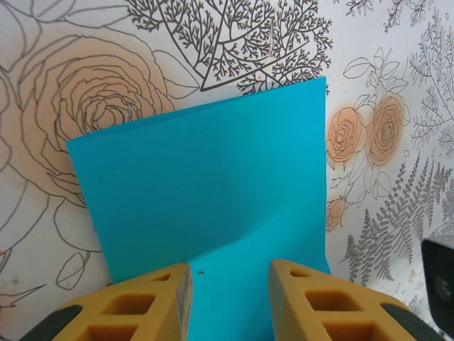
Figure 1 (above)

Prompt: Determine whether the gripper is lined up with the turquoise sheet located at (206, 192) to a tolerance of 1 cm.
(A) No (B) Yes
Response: (A) No

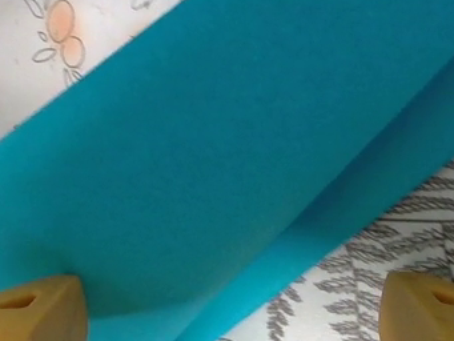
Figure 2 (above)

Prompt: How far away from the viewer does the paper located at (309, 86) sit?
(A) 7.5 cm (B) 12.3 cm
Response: (A) 7.5 cm

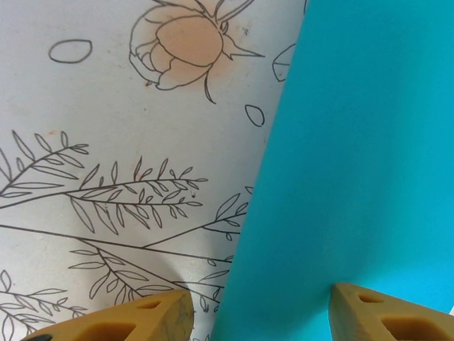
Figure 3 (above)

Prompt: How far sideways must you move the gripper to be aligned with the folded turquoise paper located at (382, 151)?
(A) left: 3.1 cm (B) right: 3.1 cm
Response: (B) right: 3.1 cm

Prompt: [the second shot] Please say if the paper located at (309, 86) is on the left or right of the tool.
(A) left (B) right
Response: (B) right

